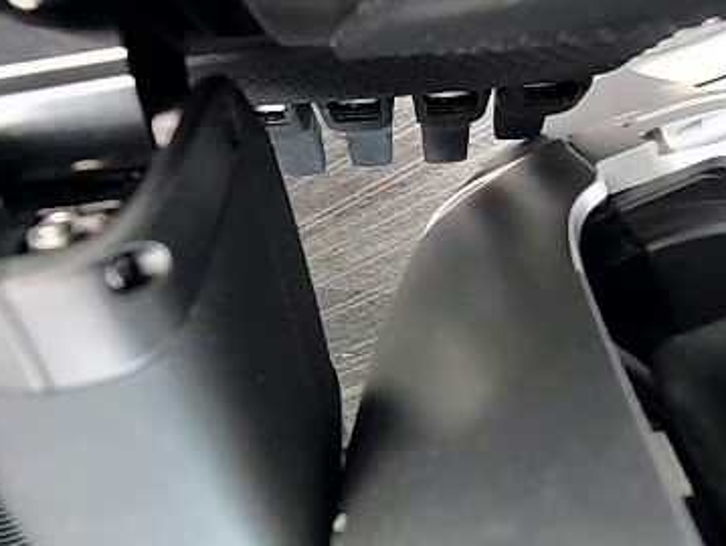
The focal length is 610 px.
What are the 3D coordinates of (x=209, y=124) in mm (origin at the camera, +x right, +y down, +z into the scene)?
(-14, -14, 57)

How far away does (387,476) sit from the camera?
71mm

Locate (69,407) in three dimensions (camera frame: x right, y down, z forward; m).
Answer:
(-0.024, 0.011, 0.051)

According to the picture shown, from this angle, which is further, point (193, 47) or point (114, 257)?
point (193, 47)

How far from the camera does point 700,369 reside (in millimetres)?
63

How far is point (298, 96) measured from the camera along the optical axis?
0.099 m

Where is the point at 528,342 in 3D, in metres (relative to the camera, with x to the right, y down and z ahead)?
(0.021, 0.009, 0.077)

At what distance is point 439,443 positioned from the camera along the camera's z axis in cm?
7.1

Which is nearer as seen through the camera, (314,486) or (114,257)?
(114,257)

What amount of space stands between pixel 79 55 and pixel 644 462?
0.210 ft

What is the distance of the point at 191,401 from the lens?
5.5 centimetres

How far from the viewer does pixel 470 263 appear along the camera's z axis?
95 mm

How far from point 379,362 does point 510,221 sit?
0.033m

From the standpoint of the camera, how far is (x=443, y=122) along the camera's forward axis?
0.128 m

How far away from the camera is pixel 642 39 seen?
3.13 inches

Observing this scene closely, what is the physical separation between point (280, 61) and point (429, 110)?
50mm

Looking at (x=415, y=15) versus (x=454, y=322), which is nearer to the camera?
(x=415, y=15)

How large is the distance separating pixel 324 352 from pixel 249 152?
2.9 cm

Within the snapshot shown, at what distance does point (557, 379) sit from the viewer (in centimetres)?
7.1

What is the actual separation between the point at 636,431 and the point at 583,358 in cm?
1.2
